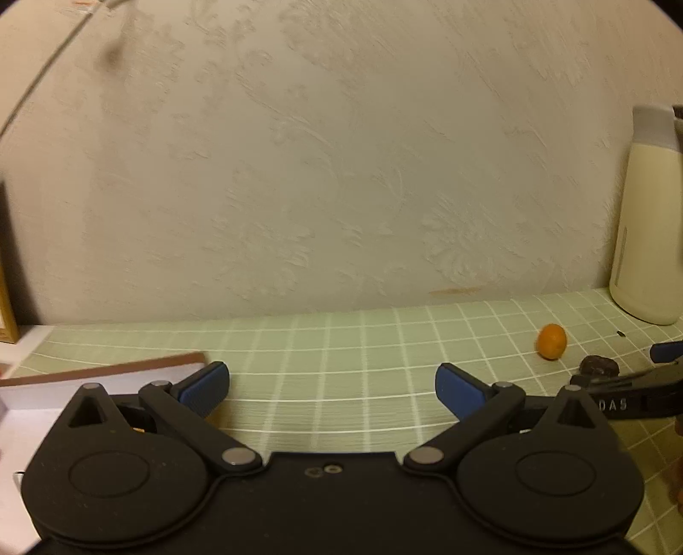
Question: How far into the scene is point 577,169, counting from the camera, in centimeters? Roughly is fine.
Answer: Approximately 31 centimeters.

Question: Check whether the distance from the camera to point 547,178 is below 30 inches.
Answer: Yes

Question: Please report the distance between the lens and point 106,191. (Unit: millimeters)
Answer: It's roughly 350 millimeters from the lens.

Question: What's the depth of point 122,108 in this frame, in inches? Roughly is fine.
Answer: 12 inches.

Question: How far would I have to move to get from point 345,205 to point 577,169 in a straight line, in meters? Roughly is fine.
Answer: I get 0.32 meters.

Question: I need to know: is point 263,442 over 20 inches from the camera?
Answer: No

